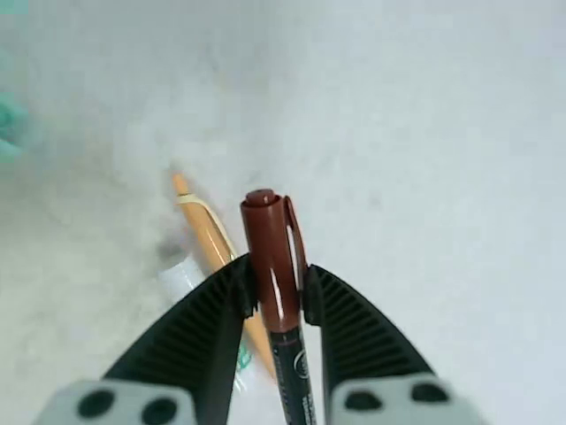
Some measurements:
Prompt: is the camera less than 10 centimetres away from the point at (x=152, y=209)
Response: No

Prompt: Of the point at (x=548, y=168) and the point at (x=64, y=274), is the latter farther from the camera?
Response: No

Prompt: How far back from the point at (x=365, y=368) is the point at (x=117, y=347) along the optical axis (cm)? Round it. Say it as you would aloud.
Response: Thirteen centimetres

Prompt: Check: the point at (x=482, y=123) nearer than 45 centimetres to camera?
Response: Yes

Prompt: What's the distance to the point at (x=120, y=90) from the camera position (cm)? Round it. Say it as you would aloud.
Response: Nineteen centimetres

